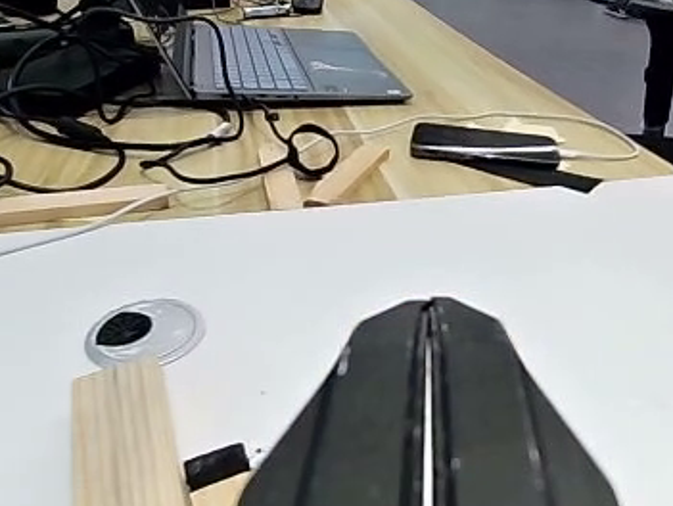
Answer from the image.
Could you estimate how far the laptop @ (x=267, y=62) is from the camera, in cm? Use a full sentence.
The laptop @ (x=267, y=62) appears at a camera distance of 76.9 centimetres.

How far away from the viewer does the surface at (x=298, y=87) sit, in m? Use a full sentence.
Measured from the camera, the surface at (x=298, y=87) is 0.679 metres away.

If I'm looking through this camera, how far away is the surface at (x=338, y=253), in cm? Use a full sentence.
The surface at (x=338, y=253) lies at roughly 39.2 centimetres from the camera.

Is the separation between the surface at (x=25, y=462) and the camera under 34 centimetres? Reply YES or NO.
YES

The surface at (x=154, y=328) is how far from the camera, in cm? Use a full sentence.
The camera sees the surface at (x=154, y=328) at a depth of 33.2 centimetres.

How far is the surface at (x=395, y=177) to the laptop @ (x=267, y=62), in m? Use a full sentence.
From the surface at (x=395, y=177) to the laptop @ (x=267, y=62) it is 0.337 metres.

